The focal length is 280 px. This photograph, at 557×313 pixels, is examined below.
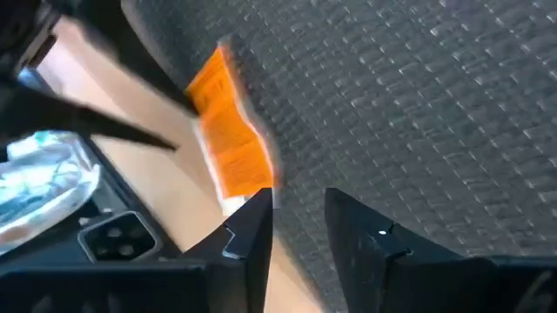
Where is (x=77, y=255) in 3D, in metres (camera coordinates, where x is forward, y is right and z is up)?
(0.198, -0.140, -0.070)

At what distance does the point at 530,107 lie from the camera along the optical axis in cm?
8.1

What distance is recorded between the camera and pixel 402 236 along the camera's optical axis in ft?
0.23

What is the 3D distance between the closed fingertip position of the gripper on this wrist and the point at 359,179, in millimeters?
27

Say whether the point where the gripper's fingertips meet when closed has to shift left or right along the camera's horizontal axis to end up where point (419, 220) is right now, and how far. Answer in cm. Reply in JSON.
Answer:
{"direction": "right", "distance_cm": 4.4}

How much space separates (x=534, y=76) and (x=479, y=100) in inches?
0.54

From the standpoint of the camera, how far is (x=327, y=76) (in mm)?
115

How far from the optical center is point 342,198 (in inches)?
3.72

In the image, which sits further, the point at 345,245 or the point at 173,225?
the point at 173,225

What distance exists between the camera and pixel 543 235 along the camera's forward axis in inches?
3.40

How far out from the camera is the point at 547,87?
0.08 meters

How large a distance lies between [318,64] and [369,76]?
22 millimetres

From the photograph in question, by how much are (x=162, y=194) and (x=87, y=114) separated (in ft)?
0.31

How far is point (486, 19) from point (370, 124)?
0.153ft

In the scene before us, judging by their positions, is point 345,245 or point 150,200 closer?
point 345,245

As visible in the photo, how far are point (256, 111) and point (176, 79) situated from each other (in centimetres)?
6.4

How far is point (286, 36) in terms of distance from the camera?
0.12 metres

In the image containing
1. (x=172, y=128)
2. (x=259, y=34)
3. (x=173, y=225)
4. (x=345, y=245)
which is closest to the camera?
(x=345, y=245)

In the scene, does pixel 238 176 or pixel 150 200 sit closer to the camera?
pixel 238 176

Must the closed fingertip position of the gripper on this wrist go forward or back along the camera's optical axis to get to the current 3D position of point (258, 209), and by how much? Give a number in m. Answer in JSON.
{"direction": "back", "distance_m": 0.025}

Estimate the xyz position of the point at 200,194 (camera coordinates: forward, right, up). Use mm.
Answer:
(186, -50, -25)

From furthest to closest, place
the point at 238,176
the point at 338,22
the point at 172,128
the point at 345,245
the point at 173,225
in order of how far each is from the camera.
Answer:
1. the point at 173,225
2. the point at 172,128
3. the point at 238,176
4. the point at 338,22
5. the point at 345,245

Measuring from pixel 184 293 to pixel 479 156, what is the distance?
97 millimetres

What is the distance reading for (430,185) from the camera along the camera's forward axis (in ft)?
0.33

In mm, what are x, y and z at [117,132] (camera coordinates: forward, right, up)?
(140, -79, 12)

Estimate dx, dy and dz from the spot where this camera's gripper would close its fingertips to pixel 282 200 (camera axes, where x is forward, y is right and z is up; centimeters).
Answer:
(3.5, -0.8, -0.4)

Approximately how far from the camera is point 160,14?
0.546ft
